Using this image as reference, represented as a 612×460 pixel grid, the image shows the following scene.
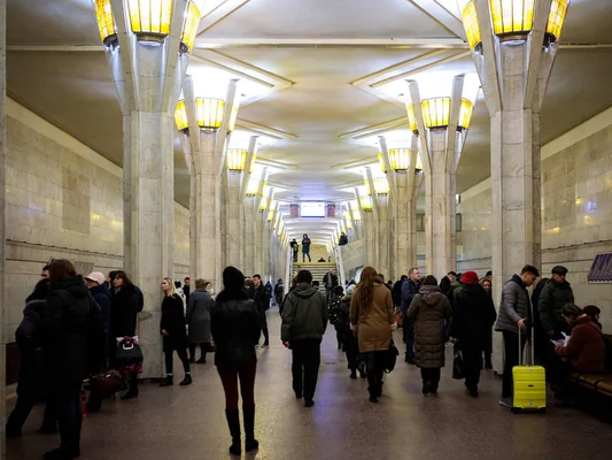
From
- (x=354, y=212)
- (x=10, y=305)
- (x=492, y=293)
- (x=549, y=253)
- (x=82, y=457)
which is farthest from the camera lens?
(x=354, y=212)

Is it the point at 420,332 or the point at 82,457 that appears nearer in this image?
the point at 82,457

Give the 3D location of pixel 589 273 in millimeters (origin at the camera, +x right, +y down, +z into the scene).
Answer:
(7139, 1084, 20827)

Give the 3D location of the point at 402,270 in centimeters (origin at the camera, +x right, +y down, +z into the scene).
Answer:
(350, 148, 3002)

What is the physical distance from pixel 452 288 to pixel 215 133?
8.83 meters

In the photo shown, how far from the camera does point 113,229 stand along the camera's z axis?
27783 mm

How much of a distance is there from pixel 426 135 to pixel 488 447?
614 inches

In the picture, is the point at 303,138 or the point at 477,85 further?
the point at 303,138

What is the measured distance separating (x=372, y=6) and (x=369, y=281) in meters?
7.08

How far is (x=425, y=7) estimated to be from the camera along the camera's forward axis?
15325 millimetres

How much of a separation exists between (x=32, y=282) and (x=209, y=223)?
16.9 feet

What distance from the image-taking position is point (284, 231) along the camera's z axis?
7800 centimetres

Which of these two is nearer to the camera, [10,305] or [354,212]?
[10,305]

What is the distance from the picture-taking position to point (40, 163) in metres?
19.6

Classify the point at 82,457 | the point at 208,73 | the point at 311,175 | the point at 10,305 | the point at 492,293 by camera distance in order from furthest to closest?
1. the point at 311,175
2. the point at 208,73
3. the point at 10,305
4. the point at 492,293
5. the point at 82,457

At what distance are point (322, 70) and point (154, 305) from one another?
374 inches

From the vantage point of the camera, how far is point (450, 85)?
21289 mm

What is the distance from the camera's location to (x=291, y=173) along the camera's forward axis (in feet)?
133

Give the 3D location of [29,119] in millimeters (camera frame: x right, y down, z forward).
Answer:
(-6396, -2561, 19096)

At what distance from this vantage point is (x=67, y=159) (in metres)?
22.3

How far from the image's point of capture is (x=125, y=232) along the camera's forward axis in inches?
491

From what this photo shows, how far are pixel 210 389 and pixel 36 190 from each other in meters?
9.89

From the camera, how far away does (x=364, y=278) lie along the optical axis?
396 inches
